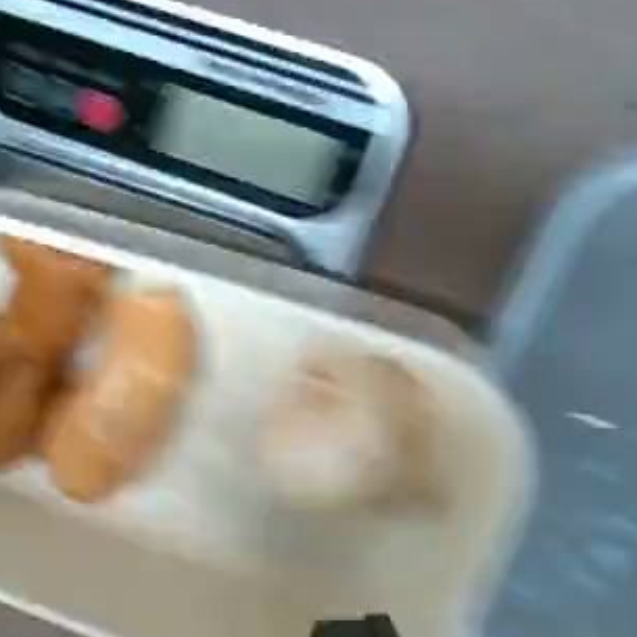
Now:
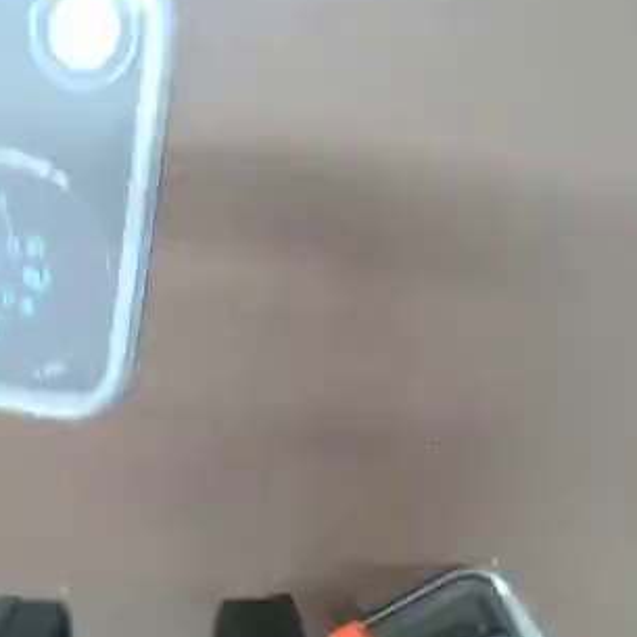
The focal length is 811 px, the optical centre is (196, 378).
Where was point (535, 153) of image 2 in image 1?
out of view
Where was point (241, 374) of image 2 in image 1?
out of view
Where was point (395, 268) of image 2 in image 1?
out of view
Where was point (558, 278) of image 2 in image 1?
out of view
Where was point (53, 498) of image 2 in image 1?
out of view
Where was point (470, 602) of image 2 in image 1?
out of view
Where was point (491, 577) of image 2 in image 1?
out of view
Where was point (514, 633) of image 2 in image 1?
out of view
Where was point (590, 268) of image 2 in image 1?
out of view
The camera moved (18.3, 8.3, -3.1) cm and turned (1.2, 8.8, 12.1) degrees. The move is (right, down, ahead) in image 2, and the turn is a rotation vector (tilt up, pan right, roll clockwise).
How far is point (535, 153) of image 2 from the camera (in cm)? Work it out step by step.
Same point in image 1: out of view, so can't triangulate
Depth by eye: about 29.8 cm
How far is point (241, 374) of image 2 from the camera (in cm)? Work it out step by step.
Same point in image 1: out of view, so can't triangulate
Depth by eye: about 34.2 cm
